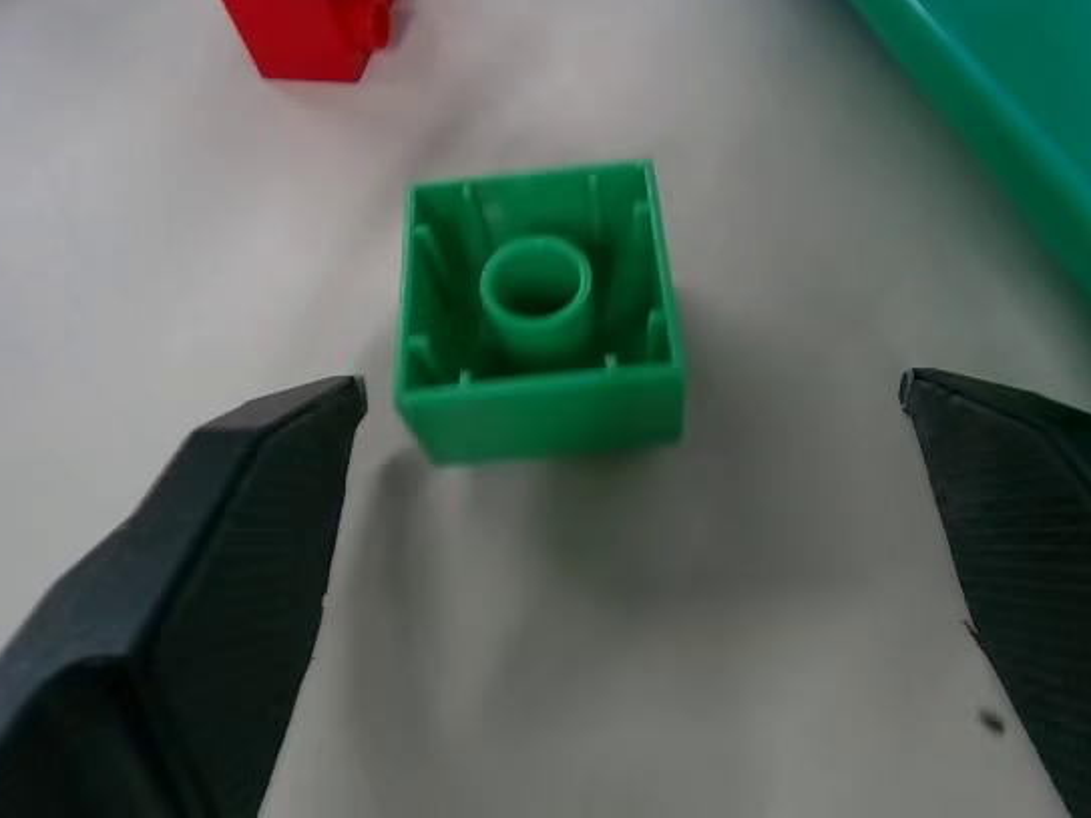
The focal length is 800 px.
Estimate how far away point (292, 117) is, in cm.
15.0
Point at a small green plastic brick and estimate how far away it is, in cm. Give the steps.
Position in the image: (537, 336)
Edges: (518, 175), (548, 457)
Apparent size = √((548 − 518)² + (457 − 175)²) = 284 px
Actual size ≈ 3.8 cm
Depth = focal length × actual size ÷ apparent size = 800 × 3.8 ÷ 284 = 10.7 cm
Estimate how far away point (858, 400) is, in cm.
10.8
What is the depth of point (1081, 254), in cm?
9.4
